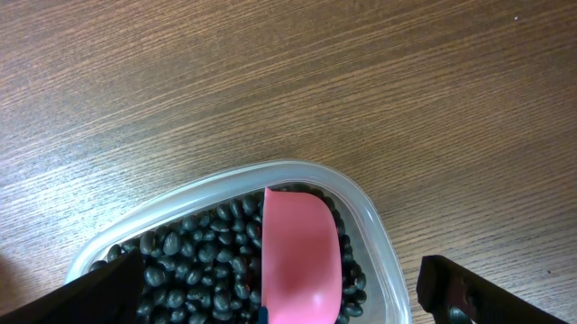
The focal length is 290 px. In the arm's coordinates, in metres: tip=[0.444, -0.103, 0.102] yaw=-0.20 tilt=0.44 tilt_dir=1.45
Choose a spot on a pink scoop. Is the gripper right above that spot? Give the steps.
Pink scoop: at (301, 252)
Spot straight below the gripper: (288, 239)
Offset right in the image ≈ 0.005 m
Offset up in the image ≈ -0.006 m
Image right, in the arm's axes = (cos(yaw), sin(yaw)) = (cos(-0.20), sin(-0.20)) = (0.980, -0.199)
Image up, in the arm's axes = (-sin(yaw), cos(yaw)) = (0.199, 0.980)
Move = offset right × image right + offset up × image up = 0.005 × (0.980, -0.199) + (-0.006) × (0.199, 0.980) = (0.004, -0.007) m
New position = tip + move = (0.444, -0.103) + (0.004, -0.007) = (0.448, -0.110) m
Distance to move = √(0.004² + (-0.007)²) = 0.008 m
Lined up (within 0.02 m)? 0.008 < 0.02, so yes
